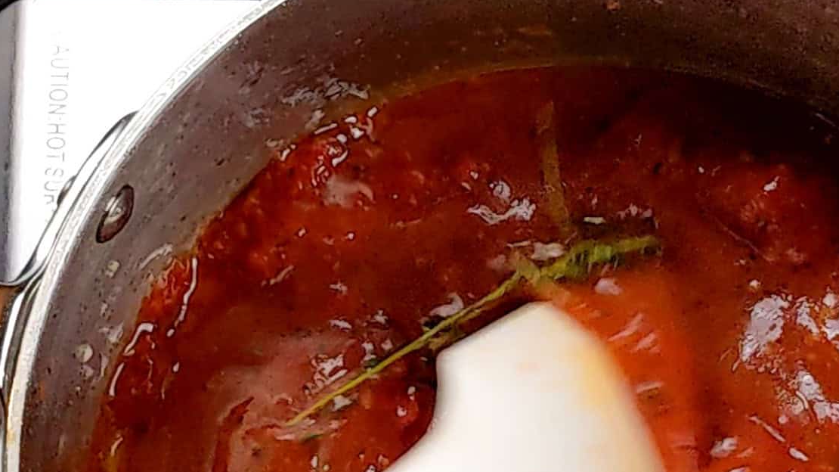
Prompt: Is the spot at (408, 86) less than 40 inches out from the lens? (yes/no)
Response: yes

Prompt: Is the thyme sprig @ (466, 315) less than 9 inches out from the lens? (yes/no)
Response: no

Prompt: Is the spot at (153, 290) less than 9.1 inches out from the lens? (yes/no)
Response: no

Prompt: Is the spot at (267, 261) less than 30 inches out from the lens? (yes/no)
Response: yes

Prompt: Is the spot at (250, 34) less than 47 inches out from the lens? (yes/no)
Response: yes

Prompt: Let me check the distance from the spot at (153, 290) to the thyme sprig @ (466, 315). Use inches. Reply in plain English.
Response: My estimate is 2.3 inches.

